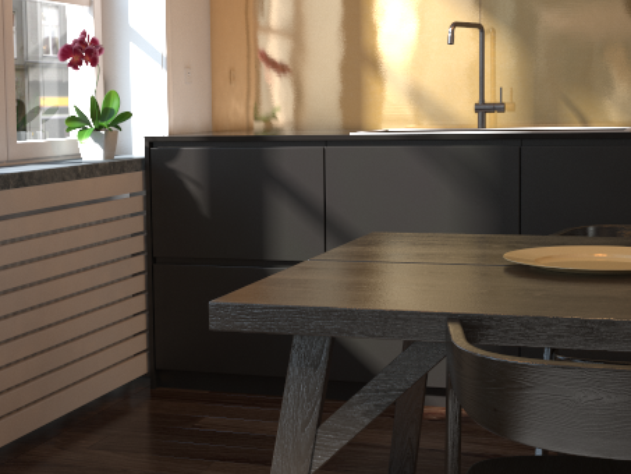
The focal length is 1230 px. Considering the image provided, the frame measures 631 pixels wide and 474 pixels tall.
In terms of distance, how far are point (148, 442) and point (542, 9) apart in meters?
2.12

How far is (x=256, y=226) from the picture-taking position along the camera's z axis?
414 cm

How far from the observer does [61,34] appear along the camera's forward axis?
51.8m

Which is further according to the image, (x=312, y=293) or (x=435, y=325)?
(x=312, y=293)

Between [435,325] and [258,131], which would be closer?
[435,325]

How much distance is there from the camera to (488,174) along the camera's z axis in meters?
3.90

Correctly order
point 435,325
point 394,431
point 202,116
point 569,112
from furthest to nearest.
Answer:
point 202,116 > point 569,112 > point 394,431 > point 435,325

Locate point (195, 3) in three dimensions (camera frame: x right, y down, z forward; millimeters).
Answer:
(-461, -897, 4702)

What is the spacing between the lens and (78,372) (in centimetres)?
382

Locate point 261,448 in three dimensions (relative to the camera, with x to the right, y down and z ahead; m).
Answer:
(-0.16, 0.61, 3.58)

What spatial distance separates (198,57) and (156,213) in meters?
0.80

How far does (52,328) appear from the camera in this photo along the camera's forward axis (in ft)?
12.0

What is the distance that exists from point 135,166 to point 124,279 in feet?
1.29

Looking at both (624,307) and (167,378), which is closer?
(624,307)

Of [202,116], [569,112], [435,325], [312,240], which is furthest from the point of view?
[202,116]

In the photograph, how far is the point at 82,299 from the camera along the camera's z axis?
383cm

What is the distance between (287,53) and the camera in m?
4.77

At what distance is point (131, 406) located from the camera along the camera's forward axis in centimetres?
407

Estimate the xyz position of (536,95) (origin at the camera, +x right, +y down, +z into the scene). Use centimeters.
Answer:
(80, -51, 452)

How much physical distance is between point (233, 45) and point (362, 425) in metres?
3.06

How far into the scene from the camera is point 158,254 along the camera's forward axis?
425cm

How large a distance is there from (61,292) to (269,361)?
0.82 m

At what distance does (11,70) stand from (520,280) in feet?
7.23
